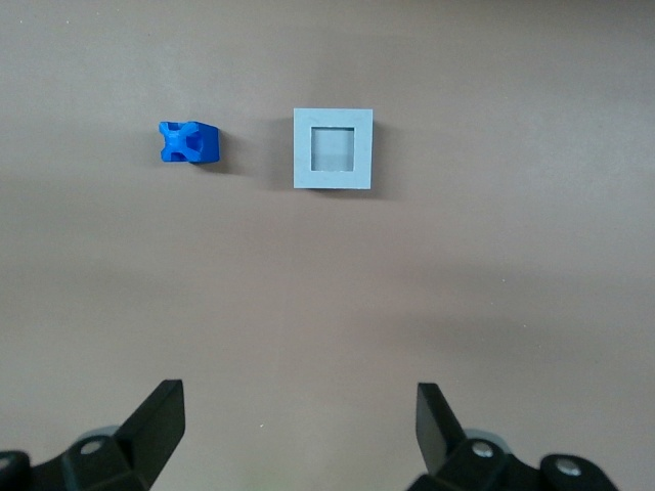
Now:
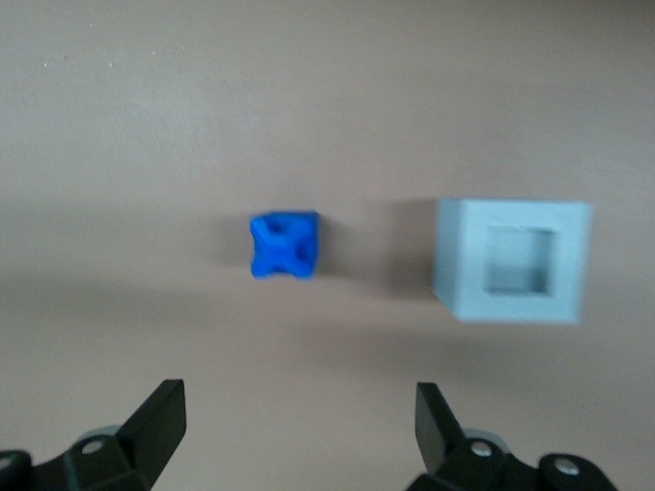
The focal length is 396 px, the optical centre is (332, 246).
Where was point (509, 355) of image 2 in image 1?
[354, 229]
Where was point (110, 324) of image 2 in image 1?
[77, 210]
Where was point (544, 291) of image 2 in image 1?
[352, 169]
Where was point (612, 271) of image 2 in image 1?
[424, 168]
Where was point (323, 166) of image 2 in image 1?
[220, 94]
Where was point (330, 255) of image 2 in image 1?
[227, 158]
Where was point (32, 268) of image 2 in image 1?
[20, 170]
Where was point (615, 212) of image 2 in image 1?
[423, 126]
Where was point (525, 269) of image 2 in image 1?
[341, 156]
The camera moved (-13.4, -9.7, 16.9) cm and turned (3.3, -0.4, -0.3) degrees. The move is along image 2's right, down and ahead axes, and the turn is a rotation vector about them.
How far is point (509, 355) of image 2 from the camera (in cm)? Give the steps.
Same point in image 1: (354, 229)
Lens distortion: small
Without the rotation = (354, 229) rotated by (-3.3, 0.4, 0.3) degrees = (357, 252)
Parallax in x = 357 - 509 = -152 px
Pixels from centre = 357 - 332 = 25 px
Depth = (focal length × move right - pixels from centre × move ahead) / parallax = (396 × (-13.4) - 25 × 16.9) / (-152) = (-5306.4 - 422.5) / (-152) = -5728.9 / (-152) = 37.7 cm
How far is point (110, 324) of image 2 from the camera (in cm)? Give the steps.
Same point in image 1: (77, 210)
Lens distortion: small
Without the rotation = (77, 210) rotated by (-3.3, 0.4, 0.3) degrees = (82, 232)
Parallax in y = 232 - 324 = -92 px
Pixels from centre = 232 - 246 = -14 px
Depth = (focal length × move down - pixels from centre × move ahead) / parallax = (396 × (-9.7) - (-14) × 16.9) / (-92) = (-3841.2 - (-236.6)) / (-92) = -3604.6 / (-92) = 39.2 cm
